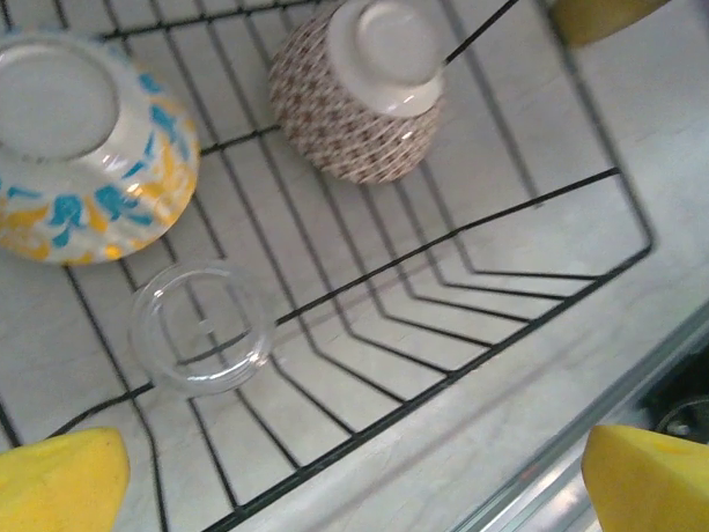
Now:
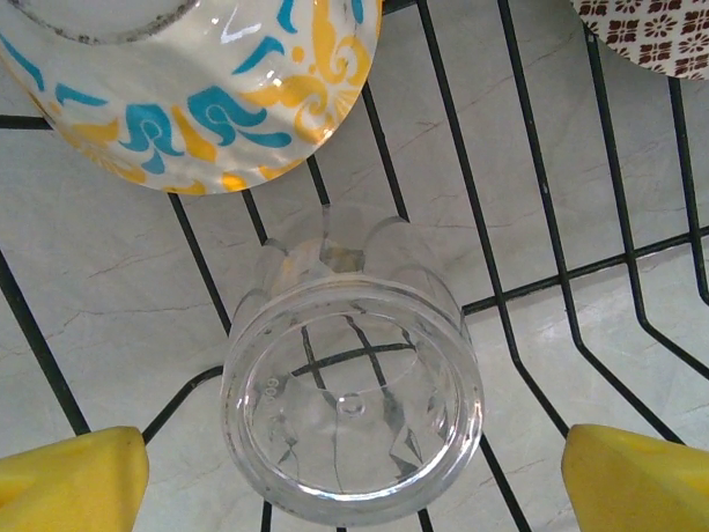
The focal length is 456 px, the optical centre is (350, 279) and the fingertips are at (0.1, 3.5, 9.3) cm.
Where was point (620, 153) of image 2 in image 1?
[351, 227]
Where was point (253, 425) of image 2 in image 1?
[154, 349]
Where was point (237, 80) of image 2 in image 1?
[123, 182]
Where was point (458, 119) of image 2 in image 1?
[254, 214]
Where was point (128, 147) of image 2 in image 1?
[49, 224]
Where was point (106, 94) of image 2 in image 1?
[44, 190]
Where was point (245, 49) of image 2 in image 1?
[127, 166]
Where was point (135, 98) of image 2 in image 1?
[62, 192]
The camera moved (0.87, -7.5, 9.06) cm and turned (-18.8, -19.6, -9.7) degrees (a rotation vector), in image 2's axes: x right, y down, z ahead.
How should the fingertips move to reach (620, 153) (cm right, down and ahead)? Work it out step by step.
Match in image 1: (351, 227)
Lens distortion: small
Without the rotation = (351, 227) rotated by (18.8, 19.6, 9.7) degrees = (548, 69)
Parallax in y = 69 - 153 = -84 px
Pixels from centre = 69 - 279 = -210 px
Depth = (focal length * move down - pixels from centre * move ahead) / parallax = (456 * (-7.5) - (-210) * 9.06) / (-84) = (-3420 - (-1902.6)) / (-84) = -1517.4 / (-84) = 18.1 cm
Right of the camera = (x - centre x) * depth / focal length = (620 - 350) * 18.1 / 456 = 10.7 cm
Down from the camera = (y - centre y) * depth / focal length = (153 - 279) * 18.1 / 456 = -5.0 cm
Offset = (right, down, depth) - fingertips = (10.7, -5.0, 18.1) - (0.1, 3.5, 9.3) = (10.6, -8.5, 8.8) cm
Between the fingers? no
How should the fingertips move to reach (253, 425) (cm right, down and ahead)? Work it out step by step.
Match in image 1: (154, 349)
Lens distortion: small
Without the rotation = (154, 349) rotated by (18.8, 19.6, 9.7) degrees = (324, 179)
Parallax in y = 179 - 425 = -246 px
Pixels from centre = 179 - 279 = -100 px
Depth = (focal length * move down - pixels from centre * move ahead) / parallax = (456 * (-7.5) - (-100) * 9.06) / (-246) = (-3420 - (-906)) / (-246) = -2514 / (-246) = 10.2 cm
Right of the camera = (x - centre x) * depth / focal length = (253 - 350) * 10.2 / 456 = -2.2 cm
Down from the camera = (y - centre y) * depth / focal length = (425 - 279) * 10.2 / 456 = 3.3 cm
Offset = (right, down, depth) - fingertips = (-2.2, 3.3, 10.2) - (0.1, 3.5, 9.3) = (-2.3, -0.2, 0.9) cm
Between the fingers? maybe
